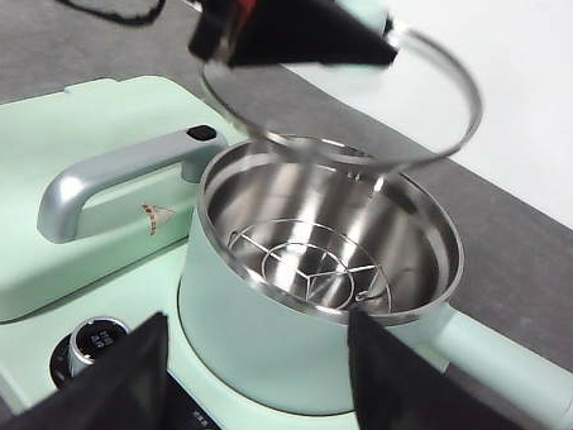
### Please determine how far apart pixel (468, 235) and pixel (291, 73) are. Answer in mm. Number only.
347

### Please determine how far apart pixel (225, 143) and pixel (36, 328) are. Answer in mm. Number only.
167

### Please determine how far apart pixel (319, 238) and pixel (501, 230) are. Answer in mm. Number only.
313

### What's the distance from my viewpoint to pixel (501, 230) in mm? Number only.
620

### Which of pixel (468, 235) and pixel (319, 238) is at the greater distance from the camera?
pixel (468, 235)

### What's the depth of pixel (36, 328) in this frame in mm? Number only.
319

